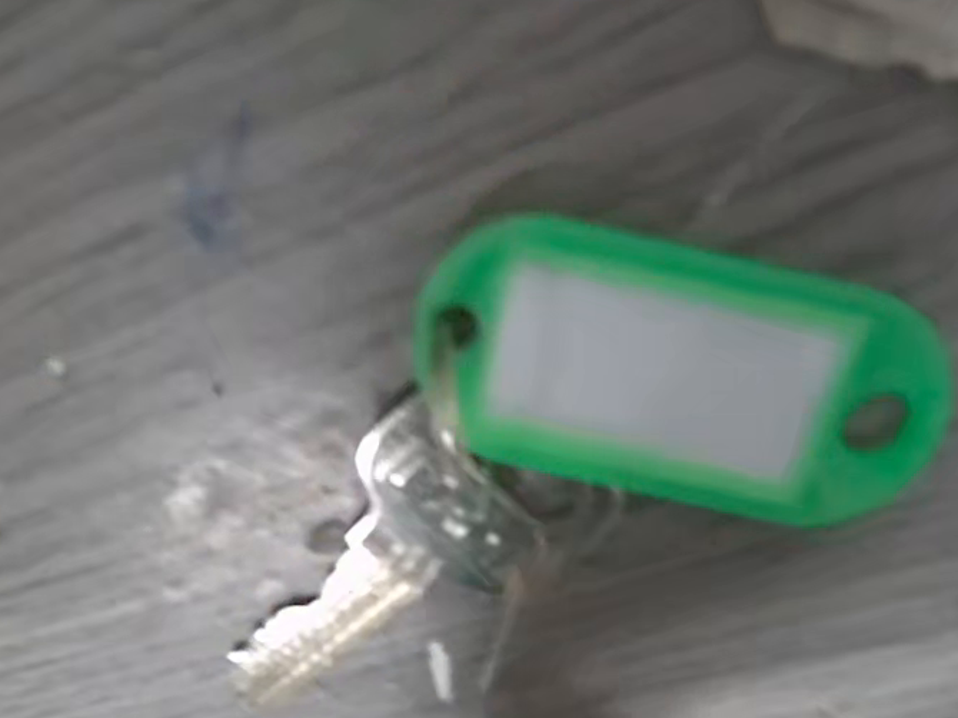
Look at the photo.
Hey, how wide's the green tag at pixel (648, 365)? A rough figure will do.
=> ~2 centimeters
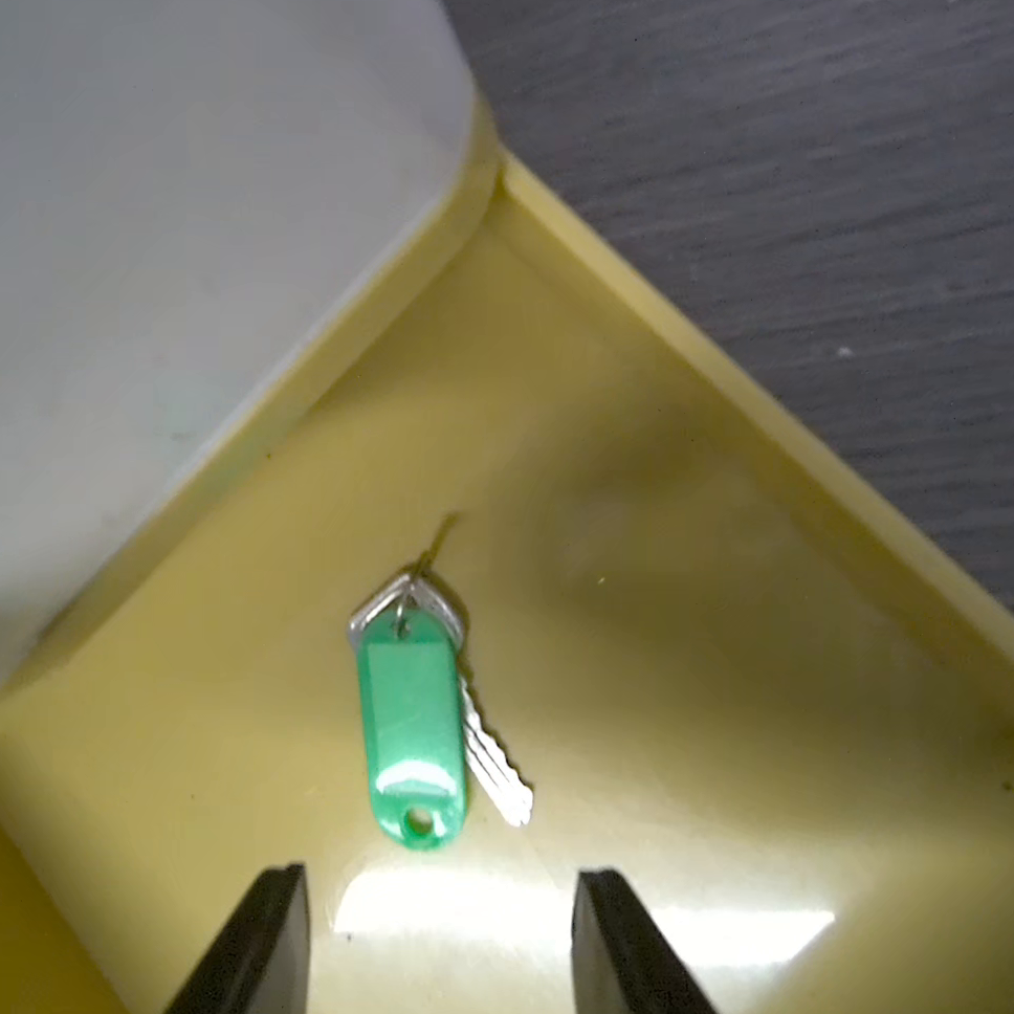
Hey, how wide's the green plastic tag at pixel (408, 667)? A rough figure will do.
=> ~2 centimeters
